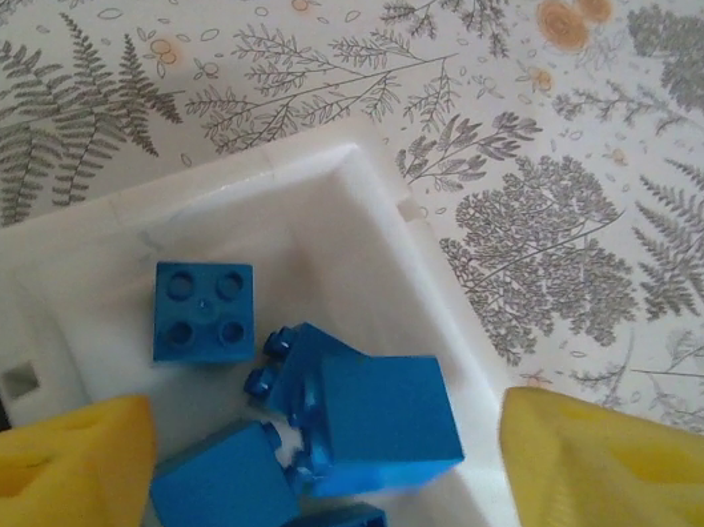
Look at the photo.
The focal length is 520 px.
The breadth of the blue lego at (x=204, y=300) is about 0.03 m.
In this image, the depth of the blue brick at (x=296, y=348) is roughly 0.18 m.
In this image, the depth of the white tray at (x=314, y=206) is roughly 0.19 m.
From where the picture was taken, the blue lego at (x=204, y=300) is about 0.17 m away.
